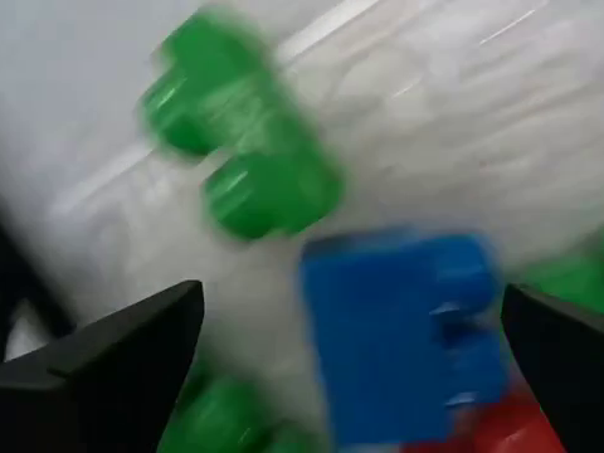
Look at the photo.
The segment joining the blue block at (399, 334) and the green block at (235, 139) has a length of 7.4 cm.
From the viewpoint of this photo, pixel (30, 395) is 5.2 cm away.
Between the blue block at (399, 334) and pixel (217, 160), the one more in the foreground is the blue block at (399, 334).
From where the picture was taken, pixel (555, 249) is about 14.3 cm away.
In this photo, of the green block at (235, 139) and pixel (520, 170), the one closer to the camera is the green block at (235, 139).
Pixel (262, 105) sits 11.4 cm from the camera.
Pixel (452, 91) is at a depth of 13.5 cm.
The distance separating pixel (555, 249) and pixel (483, 256) is roughly 4.4 cm.
